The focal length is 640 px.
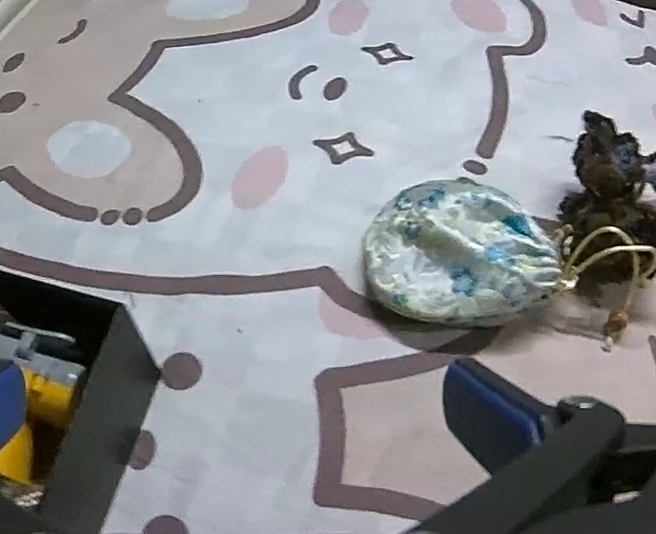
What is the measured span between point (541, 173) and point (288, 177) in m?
0.156

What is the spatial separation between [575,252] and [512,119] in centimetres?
13.4

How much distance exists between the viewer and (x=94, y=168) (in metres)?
0.383

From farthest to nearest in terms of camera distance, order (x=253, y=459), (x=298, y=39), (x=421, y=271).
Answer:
(x=298, y=39) → (x=421, y=271) → (x=253, y=459)

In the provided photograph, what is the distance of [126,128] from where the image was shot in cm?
40.3

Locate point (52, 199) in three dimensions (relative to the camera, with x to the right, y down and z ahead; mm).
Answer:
(-168, -40, 370)

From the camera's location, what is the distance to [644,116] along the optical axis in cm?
41.7

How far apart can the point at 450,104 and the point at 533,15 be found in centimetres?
13.9

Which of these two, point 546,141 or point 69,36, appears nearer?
point 546,141

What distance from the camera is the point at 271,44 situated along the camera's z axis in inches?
17.67

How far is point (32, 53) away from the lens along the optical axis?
45.5 centimetres

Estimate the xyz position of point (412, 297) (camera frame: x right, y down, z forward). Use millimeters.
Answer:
(41, 15, 310)

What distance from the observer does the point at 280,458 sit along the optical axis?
0.936ft

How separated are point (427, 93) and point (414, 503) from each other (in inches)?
10.38

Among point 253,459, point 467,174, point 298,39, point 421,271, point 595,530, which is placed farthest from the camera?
point 298,39

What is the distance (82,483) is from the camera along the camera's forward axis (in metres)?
0.237

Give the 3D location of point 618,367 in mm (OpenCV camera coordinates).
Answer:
(153, 54, 312)

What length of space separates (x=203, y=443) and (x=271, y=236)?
0.121m

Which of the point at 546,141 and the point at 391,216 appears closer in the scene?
the point at 391,216

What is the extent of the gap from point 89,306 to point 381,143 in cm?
21.1

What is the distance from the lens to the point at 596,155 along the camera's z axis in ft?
1.067

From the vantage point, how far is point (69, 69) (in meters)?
0.441
